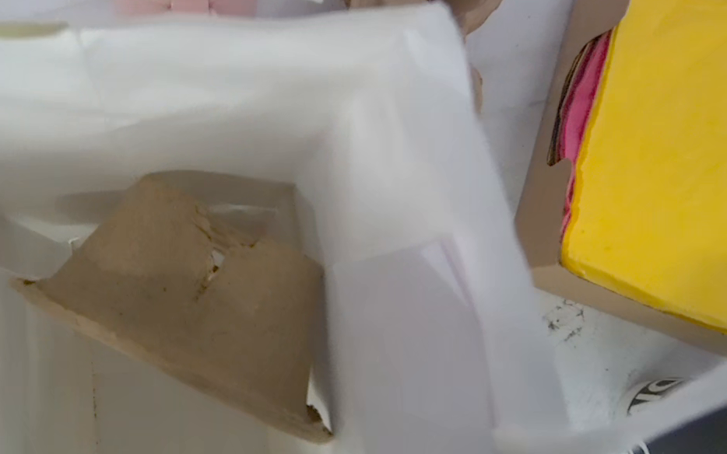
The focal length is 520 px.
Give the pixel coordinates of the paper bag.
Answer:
(410, 267)

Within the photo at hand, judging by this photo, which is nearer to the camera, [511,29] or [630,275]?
[630,275]

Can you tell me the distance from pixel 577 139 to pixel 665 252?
0.079 metres

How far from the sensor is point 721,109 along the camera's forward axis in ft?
1.275

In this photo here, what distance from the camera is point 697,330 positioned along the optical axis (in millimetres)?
378

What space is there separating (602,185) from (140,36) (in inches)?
12.85

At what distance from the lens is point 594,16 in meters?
0.397

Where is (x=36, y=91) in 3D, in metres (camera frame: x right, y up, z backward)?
(-0.062, 0.025, -0.090)

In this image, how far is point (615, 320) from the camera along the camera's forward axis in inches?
15.86

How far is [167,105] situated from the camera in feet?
0.342

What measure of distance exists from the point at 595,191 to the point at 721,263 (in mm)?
83

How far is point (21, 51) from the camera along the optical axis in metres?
0.079

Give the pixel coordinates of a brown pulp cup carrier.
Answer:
(194, 306)

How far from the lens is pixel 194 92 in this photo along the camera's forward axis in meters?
0.102

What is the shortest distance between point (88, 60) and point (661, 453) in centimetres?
37.2

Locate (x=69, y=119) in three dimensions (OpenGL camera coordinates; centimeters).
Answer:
(-6.2, 2.2, -10.2)

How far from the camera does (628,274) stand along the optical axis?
13.95 inches

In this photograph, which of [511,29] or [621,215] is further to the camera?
[511,29]
